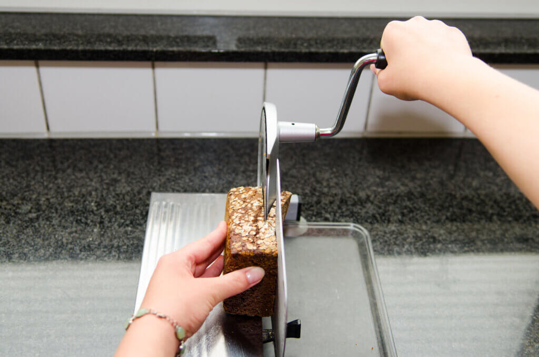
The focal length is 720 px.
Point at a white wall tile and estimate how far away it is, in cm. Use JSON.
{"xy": [98, 96], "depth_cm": 126.1}
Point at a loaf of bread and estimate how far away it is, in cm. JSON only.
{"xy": [251, 248], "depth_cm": 81.2}
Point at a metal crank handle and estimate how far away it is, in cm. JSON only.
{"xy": [337, 127], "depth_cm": 83.9}
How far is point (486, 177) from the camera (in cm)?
123.4
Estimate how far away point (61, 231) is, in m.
1.04
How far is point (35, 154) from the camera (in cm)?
123.3
